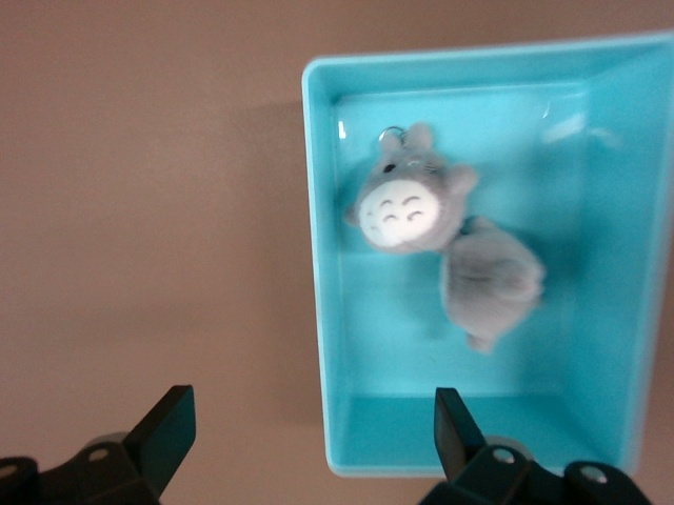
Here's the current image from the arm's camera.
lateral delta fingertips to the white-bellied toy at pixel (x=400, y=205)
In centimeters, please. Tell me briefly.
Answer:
Looks like 5.6 cm to the right.
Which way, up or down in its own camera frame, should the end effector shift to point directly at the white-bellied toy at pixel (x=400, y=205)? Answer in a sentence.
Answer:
Shift up, then it points at the white-bellied toy at pixel (x=400, y=205).
